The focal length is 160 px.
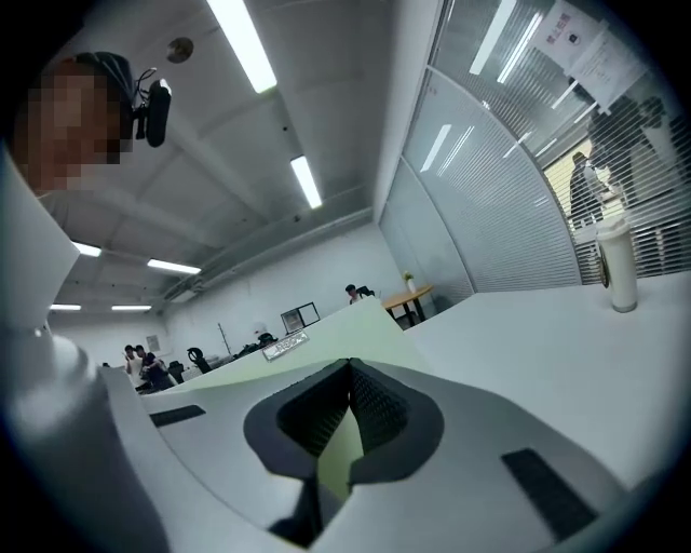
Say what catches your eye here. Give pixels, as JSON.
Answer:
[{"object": "cup", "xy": [617, 264]}]

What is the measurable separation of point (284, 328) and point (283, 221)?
2328 millimetres

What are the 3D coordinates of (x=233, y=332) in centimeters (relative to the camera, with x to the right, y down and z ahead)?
(-292.9, 134.4, 353.8)

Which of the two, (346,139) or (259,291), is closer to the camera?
(346,139)

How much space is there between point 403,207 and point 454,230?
3.330 feet

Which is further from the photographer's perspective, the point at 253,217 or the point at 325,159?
the point at 253,217

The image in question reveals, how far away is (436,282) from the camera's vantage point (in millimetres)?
2114

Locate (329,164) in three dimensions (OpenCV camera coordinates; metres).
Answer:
(-0.385, -2.169, 2.752)

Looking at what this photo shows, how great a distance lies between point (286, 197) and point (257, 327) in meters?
3.039

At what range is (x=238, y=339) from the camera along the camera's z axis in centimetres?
350.6

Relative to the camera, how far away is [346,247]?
3.715 metres

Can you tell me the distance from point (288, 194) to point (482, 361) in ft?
12.242

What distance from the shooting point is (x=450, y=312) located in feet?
2.501

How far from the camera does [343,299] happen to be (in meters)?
3.557

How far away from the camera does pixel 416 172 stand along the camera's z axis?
1.593 meters

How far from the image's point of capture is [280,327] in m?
3.541

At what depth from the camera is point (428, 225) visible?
1.832 m

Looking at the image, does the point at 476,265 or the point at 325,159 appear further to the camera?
the point at 325,159
